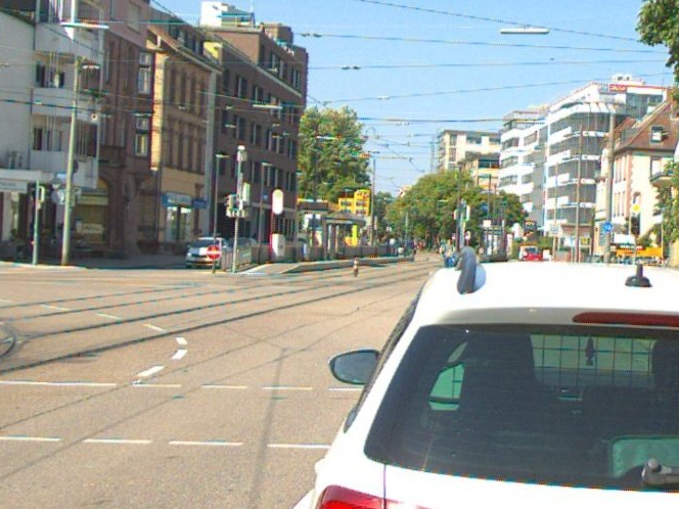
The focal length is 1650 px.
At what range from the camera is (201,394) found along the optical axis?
16.2 metres

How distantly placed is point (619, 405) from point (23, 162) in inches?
2873

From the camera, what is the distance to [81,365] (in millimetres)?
19856

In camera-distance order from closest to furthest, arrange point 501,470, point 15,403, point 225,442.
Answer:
point 501,470
point 225,442
point 15,403

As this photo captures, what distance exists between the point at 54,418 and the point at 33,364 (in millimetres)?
6066

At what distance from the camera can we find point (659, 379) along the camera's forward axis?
370 cm

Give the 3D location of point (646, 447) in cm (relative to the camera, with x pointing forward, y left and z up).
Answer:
(367, -69, -41)

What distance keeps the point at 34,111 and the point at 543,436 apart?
75.9m

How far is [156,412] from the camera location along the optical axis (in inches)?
568

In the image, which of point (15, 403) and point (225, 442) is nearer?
point (225, 442)

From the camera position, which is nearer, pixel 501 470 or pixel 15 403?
pixel 501 470

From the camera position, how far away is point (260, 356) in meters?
21.8

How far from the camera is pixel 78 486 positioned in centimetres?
1024

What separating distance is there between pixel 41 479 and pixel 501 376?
724 cm

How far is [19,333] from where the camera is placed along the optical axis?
25546mm

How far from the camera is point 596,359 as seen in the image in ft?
12.6

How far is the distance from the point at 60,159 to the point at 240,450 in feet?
220

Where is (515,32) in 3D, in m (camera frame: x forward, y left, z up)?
(57.61, -6.14, 7.44)

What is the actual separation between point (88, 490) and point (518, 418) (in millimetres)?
6559

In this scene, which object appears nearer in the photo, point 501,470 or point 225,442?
point 501,470

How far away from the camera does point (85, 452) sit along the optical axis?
1181 cm

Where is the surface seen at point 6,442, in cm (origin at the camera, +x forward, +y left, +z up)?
(1247, 238, -129)

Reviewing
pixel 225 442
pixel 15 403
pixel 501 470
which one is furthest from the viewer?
pixel 15 403
